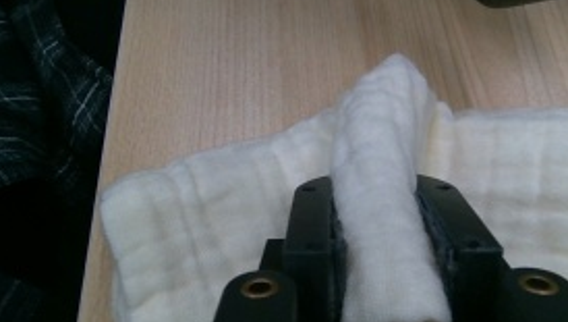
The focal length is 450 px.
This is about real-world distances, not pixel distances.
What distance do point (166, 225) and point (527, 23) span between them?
4.82 inches

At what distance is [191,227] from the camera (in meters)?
0.10

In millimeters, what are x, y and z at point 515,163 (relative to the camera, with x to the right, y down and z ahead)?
(52, 0, 97)

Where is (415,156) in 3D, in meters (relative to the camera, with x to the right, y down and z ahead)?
(0.028, -0.001, 0.093)

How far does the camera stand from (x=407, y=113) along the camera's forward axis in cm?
9.6

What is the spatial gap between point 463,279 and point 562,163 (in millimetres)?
60

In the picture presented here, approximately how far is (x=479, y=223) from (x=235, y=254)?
49 millimetres

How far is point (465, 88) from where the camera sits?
0.13 metres

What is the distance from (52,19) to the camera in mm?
263

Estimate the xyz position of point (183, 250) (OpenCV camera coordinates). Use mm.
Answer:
(-20, 18, 95)

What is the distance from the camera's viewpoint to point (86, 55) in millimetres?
244

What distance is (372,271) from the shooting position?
6.9 cm

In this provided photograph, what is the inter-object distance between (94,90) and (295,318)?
209mm

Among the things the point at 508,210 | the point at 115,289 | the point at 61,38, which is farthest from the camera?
the point at 61,38

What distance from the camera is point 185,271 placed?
0.09 meters

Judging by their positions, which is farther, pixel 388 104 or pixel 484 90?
pixel 484 90

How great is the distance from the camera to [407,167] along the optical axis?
0.09 m

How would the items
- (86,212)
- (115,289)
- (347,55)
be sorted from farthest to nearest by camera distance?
(86,212)
(347,55)
(115,289)

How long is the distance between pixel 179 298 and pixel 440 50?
104 millimetres

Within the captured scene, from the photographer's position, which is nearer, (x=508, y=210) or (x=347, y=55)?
(x=508, y=210)

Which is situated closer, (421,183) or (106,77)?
(421,183)

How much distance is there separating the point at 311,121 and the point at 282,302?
0.06 m

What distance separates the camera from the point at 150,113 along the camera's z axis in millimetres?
145
